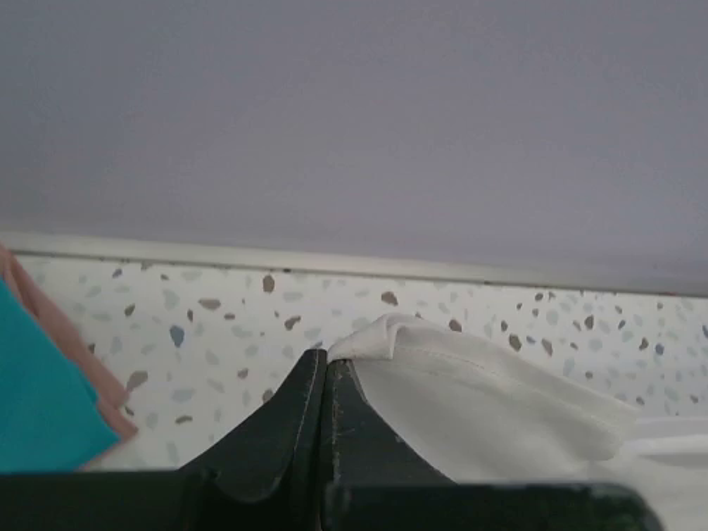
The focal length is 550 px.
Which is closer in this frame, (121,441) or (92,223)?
(121,441)

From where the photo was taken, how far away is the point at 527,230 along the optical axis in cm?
59.2

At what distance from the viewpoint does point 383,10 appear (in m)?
0.345

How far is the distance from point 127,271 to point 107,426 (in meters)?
0.168

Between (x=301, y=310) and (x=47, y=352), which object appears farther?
(x=301, y=310)

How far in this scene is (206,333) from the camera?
0.512 meters

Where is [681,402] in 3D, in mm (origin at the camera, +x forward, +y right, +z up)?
(621, 378, -157)

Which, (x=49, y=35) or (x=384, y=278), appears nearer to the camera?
(x=49, y=35)

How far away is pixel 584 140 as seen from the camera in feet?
1.546

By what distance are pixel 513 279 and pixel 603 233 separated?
11.2cm

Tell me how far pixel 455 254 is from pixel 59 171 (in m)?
0.401

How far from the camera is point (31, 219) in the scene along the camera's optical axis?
49.9cm

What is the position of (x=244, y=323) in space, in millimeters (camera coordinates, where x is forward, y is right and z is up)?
(527, -105, -56)

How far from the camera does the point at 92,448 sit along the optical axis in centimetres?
39.1

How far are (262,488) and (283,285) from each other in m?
0.497

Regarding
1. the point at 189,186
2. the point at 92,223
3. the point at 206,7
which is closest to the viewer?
the point at 206,7

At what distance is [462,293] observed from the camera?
2.011 ft

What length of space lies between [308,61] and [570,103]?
209 millimetres

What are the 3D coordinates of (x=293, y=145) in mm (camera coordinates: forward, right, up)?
(447, -49, 97)

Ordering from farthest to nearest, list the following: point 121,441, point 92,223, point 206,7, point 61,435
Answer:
point 92,223 > point 121,441 > point 61,435 > point 206,7

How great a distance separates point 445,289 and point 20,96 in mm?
430

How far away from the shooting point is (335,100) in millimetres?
407

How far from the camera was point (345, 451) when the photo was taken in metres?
0.082
